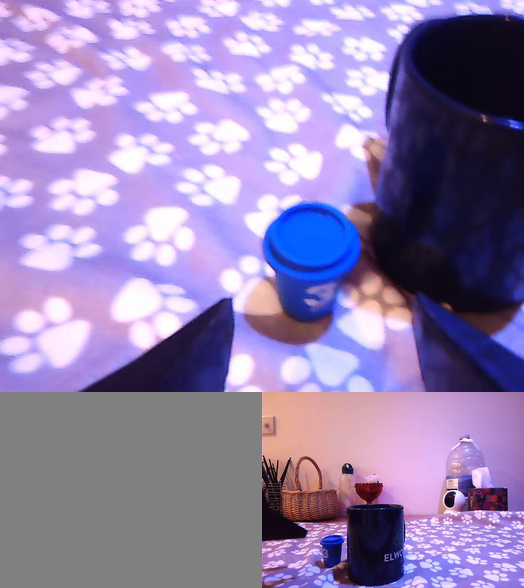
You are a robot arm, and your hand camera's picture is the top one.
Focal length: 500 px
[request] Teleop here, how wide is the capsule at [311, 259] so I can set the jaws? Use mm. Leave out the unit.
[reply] 33
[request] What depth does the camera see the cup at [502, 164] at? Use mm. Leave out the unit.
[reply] 157
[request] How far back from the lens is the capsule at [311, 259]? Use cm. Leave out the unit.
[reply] 17.3
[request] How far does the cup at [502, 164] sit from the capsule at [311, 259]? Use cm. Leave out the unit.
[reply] 6.9
